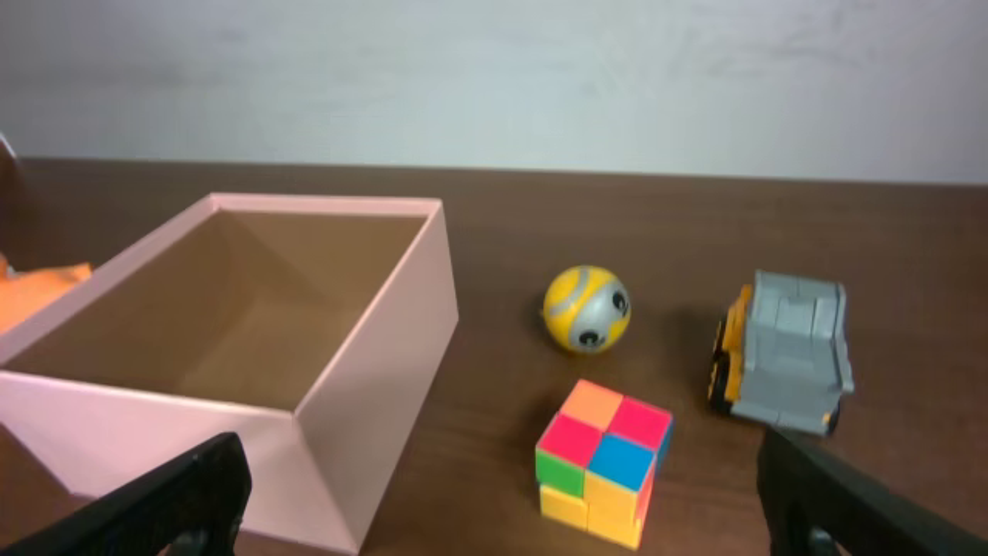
Which is the farther of the multicoloured cube near (602, 448) and the grey-yellow toy truck from the gripper's fingertips?
[A] the grey-yellow toy truck
[B] the multicoloured cube
[A] the grey-yellow toy truck

If the grey-yellow toy truck were picked up and set down at the yellow ball, which way would it have moved across the image: left or right?
[A] right
[B] left
[B] left

Vertical direction only, in the image: which way is the multicoloured cube near (602, 448) from the yellow ball, up or down?
[A] up
[B] down
[B] down

Along the gripper's pointing axis, does a displacement of 30 cm bring the fingertips beyond the plane level with the yellow ball?
[A] Yes
[B] No
[A] Yes

